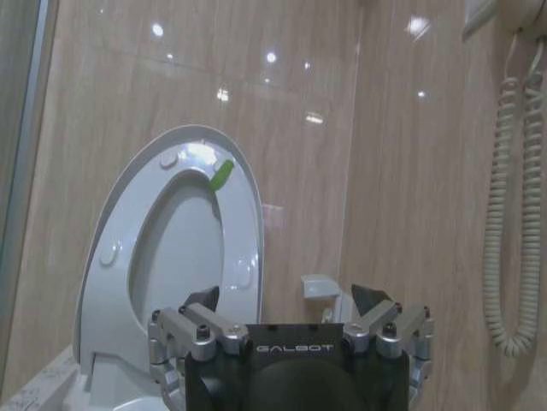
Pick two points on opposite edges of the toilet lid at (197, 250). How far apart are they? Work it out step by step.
Physical size: about 37.4 cm
Opposite edges: (90, 248), (262, 252)
Apparent size = sqrt((262 - 90)^2 + (252 - 248)^2) = 172 px
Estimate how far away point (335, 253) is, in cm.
92.0
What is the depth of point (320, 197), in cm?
94.4
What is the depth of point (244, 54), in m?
0.991
